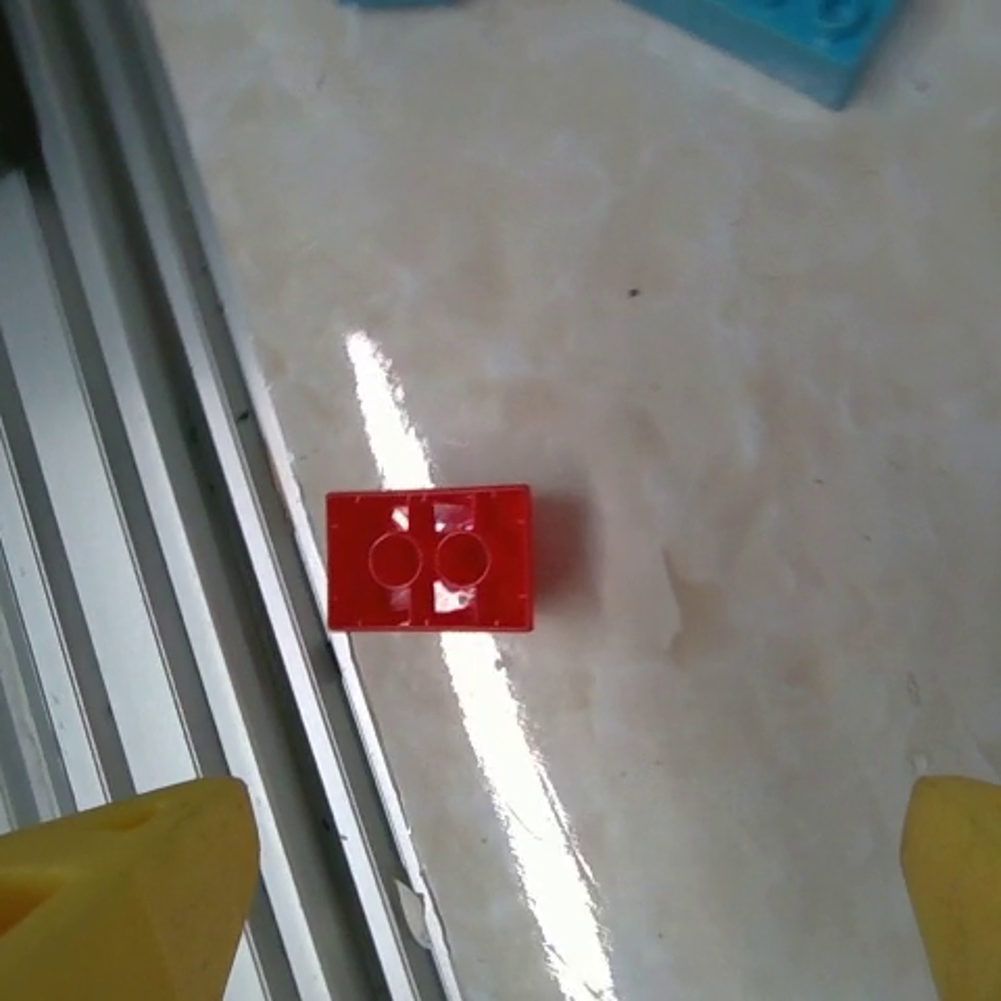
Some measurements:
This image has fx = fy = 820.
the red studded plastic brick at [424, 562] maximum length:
4.7 cm
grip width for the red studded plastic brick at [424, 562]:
3.1 cm
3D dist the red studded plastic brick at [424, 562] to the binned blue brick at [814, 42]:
13.9 cm
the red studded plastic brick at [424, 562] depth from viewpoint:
18.4 cm
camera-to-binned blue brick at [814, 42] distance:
17.1 cm
